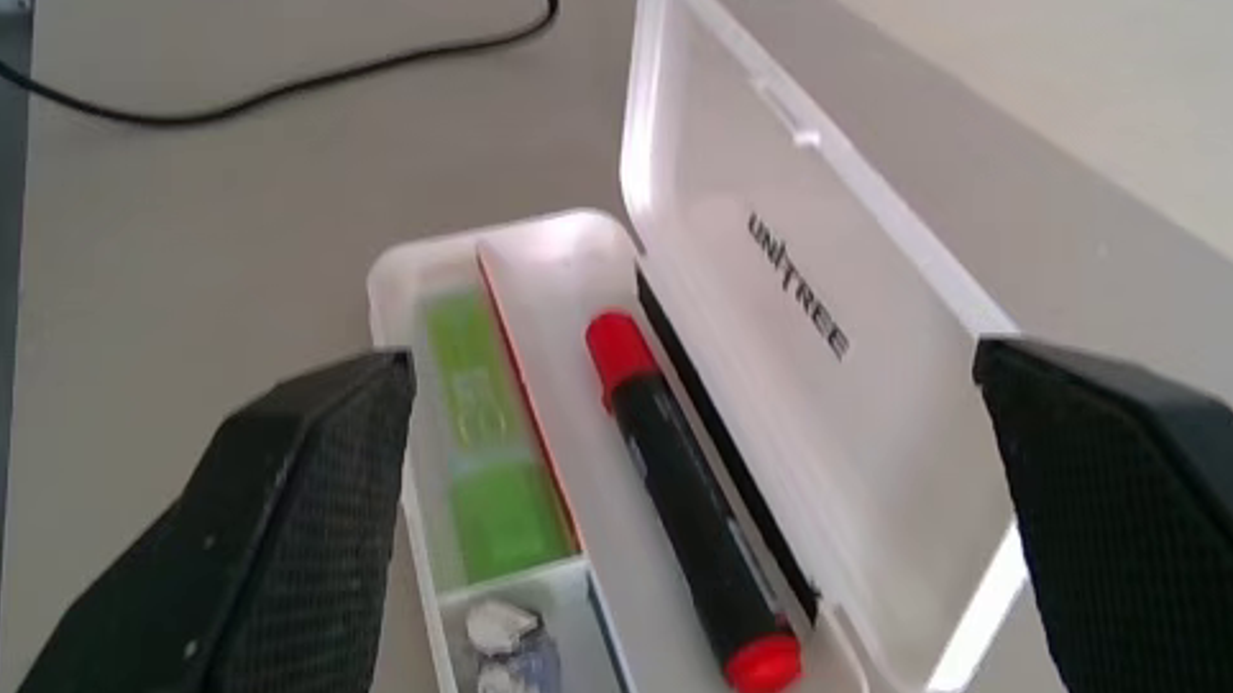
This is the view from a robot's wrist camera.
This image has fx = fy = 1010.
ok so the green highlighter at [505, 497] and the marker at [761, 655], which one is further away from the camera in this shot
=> The green highlighter is further.
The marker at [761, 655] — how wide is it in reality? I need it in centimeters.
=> I'd say 1.6 cm.
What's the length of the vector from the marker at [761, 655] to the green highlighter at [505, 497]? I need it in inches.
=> That's roughly 2.9 in.
